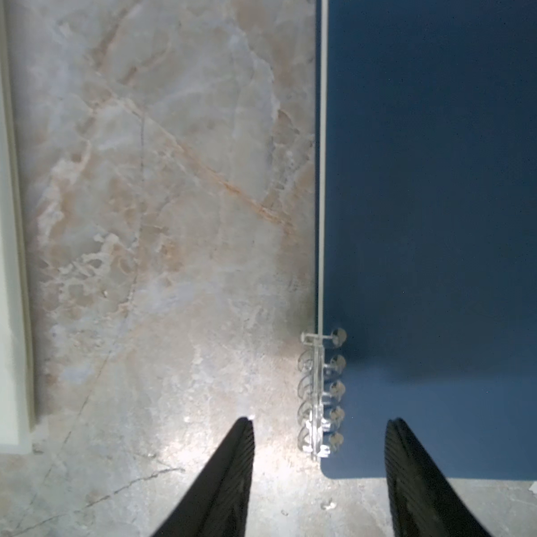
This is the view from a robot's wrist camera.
- In the wrist camera image, what side-to-side and up-down translation aligns the tool tip with the dark blue notebook @ (526, 157)? Use metres. Roughly is fine.
- 0.07 metres right, 0.07 metres up
- Checking: how far is the dark blue notebook @ (526, 157) from my camera right now? Use metres. Roughly is fine.
- 0.10 metres
